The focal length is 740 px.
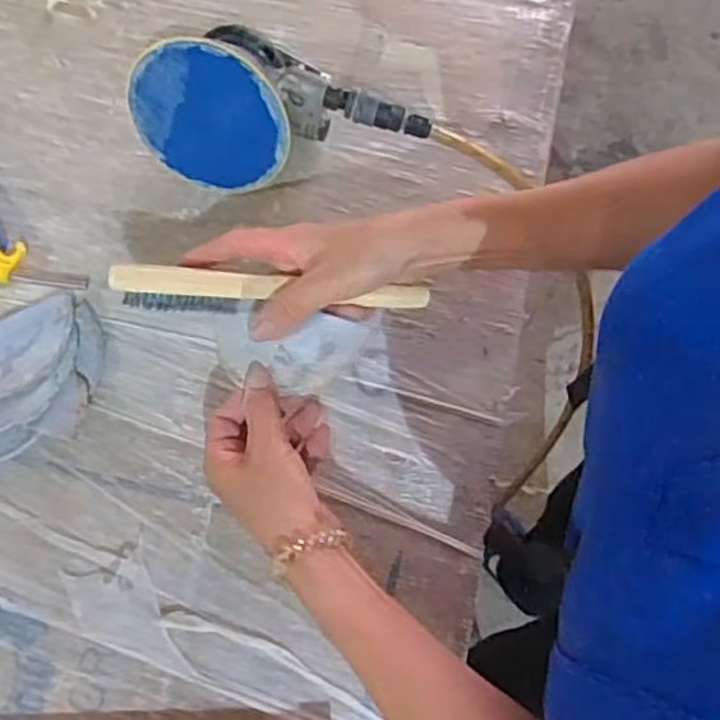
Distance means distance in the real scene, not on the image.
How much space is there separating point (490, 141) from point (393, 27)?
131 mm

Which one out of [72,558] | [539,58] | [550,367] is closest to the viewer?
[72,558]

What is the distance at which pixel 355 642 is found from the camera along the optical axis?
0.381 meters

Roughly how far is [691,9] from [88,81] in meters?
1.379

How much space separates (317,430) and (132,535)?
146 mm

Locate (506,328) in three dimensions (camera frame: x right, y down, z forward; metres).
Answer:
(0.108, -0.023, 0.549)

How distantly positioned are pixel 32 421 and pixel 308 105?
0.298m

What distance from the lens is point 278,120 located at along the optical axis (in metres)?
0.517

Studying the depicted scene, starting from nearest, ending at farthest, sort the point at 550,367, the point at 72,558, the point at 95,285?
the point at 72,558 → the point at 95,285 → the point at 550,367

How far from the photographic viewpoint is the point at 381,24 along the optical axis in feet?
2.027

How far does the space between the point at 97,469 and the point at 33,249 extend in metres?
0.176

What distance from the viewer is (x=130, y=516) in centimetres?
50.2

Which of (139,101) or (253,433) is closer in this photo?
(253,433)

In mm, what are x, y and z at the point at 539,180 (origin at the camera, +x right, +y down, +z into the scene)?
(142, -142, 586)

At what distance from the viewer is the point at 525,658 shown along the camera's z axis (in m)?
0.700

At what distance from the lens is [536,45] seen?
0.617 meters

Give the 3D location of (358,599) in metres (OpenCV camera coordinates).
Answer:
(-0.001, 0.127, 0.395)

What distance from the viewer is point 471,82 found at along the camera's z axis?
604mm

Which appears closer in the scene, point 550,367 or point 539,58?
point 539,58

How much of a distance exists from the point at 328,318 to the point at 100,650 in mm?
259

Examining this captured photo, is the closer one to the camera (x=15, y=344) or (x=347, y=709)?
(x=347, y=709)

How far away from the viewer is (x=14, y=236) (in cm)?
55.8

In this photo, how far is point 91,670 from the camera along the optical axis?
474 millimetres
